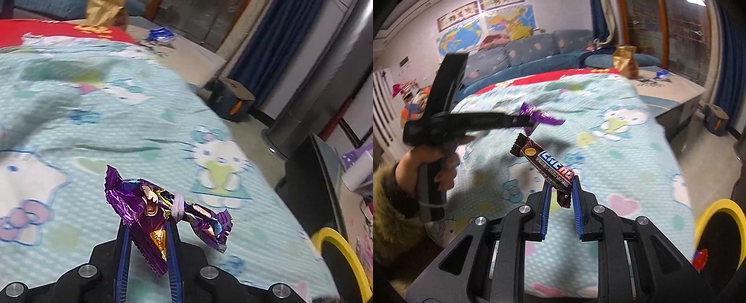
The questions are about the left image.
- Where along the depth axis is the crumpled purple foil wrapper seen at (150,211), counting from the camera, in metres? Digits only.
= 0.105
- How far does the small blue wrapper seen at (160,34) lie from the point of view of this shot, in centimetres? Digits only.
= 111.5
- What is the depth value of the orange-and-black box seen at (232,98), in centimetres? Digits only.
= 173.3
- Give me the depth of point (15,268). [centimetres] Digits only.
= 10.1
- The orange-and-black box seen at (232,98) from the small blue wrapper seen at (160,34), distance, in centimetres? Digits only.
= 79.9
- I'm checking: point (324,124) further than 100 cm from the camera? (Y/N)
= Y.
